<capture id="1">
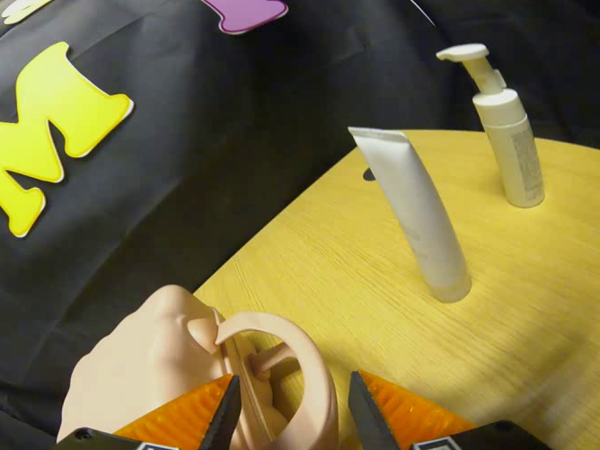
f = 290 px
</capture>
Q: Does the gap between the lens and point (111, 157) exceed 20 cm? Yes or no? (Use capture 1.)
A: yes
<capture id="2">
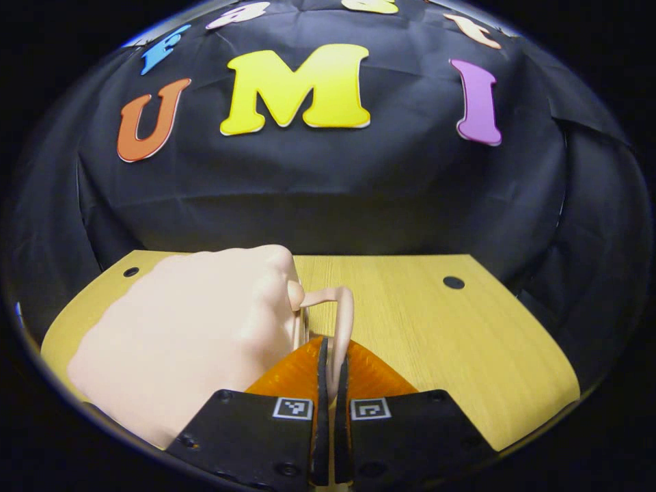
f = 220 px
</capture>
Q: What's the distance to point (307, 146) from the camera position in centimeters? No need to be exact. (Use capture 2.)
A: 36
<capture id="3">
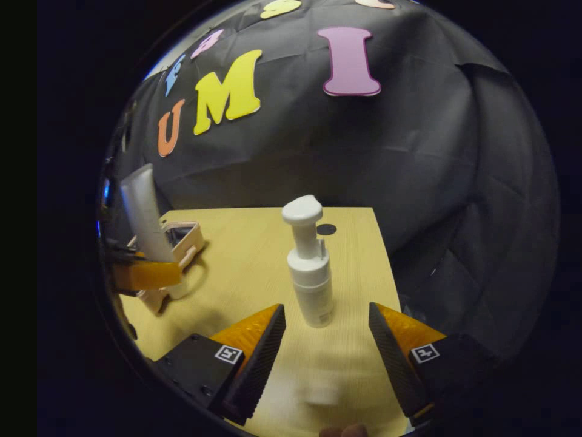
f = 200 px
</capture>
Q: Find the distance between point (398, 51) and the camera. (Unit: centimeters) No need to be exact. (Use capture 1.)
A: 50
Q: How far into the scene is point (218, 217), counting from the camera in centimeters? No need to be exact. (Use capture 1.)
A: 52
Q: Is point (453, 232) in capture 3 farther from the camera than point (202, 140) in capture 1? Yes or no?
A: yes
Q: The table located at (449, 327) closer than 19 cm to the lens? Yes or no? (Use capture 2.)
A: no
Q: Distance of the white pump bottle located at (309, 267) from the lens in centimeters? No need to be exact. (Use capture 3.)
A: 20
